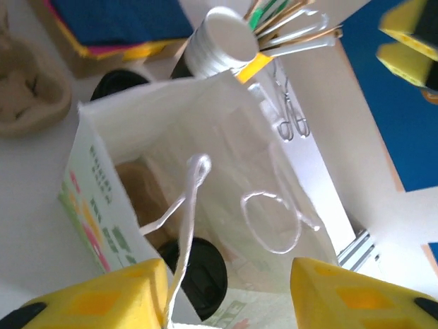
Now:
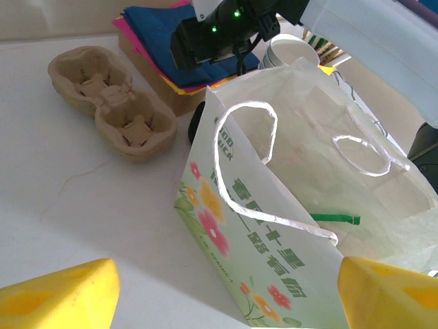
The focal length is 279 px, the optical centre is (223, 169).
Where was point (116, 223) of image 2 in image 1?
out of view
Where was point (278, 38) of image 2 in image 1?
[216, 11]
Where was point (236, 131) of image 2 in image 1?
[113, 180]
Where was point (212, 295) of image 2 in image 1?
hidden
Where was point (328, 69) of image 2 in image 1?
[265, 60]
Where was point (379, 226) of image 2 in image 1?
[278, 265]
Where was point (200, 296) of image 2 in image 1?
hidden
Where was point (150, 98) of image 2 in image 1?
[35, 53]
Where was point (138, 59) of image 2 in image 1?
out of view
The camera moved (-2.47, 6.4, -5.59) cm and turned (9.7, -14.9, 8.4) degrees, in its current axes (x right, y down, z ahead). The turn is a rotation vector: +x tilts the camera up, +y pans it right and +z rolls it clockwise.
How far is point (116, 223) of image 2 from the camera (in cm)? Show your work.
Match in image 1: out of view, so can't triangulate
Depth ≈ 39.6 cm
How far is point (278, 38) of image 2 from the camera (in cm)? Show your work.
Match in image 1: (216, 11)
Lens distortion: small
Corrected for the turn = (216, 11) rotated by (-9.7, 14.9, -8.4) degrees = (269, 64)
Parallax in y = 64 − 38 = 26 px
Pixels from centre = 64 − 169 = -105 px
Depth = (focal length × move down − pixels from centre × move ahead) / parallax = (279 × 6.4 − (-105) × (-5.59)) / 26 = (1785.6 − 586.95) / 26 = 1198.65 / 26 = 46.1 cm
